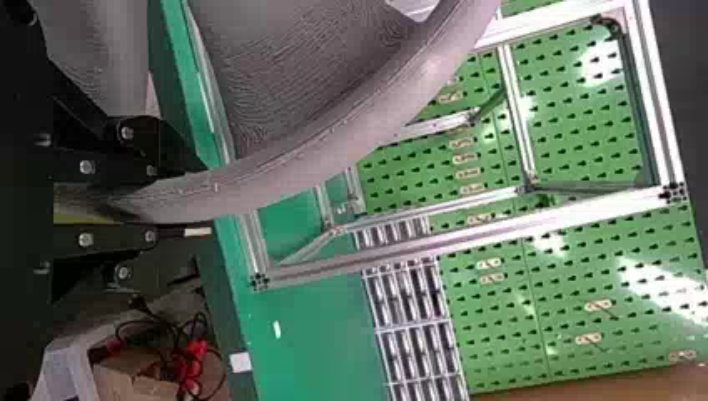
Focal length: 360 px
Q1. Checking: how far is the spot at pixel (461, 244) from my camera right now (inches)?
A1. 14.4

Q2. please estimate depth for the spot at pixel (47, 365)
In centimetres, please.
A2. 71.9

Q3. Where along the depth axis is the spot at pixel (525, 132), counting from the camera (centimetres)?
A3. 70.4

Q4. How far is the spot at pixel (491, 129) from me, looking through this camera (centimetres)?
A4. 114.5

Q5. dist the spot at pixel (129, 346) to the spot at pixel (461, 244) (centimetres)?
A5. 86.7

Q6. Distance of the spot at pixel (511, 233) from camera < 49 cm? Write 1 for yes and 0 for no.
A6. 1

